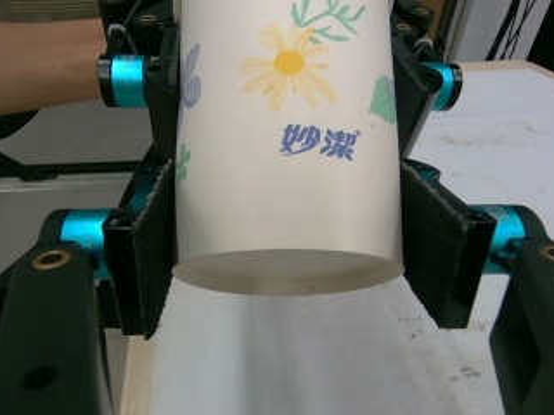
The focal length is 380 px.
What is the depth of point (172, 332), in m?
0.214
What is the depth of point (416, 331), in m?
0.210
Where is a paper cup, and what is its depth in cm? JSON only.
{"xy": [289, 187], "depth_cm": 7.7}
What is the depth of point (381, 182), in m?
0.085
